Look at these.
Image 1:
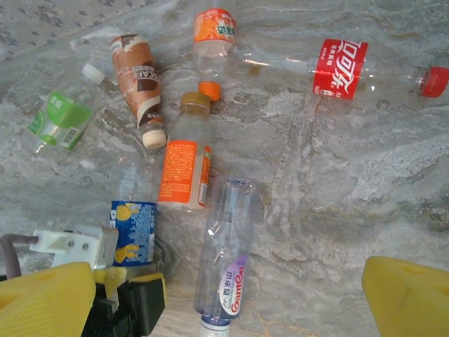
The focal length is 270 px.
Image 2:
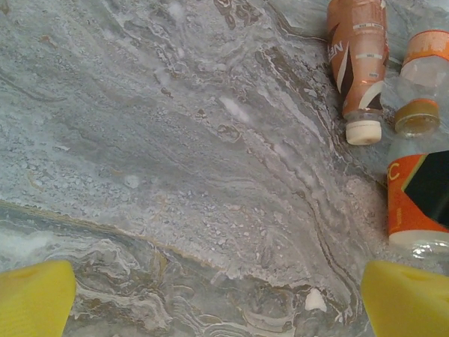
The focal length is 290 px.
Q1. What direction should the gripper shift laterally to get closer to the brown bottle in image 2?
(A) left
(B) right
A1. B

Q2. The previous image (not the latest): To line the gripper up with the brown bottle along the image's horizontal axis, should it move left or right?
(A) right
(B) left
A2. B

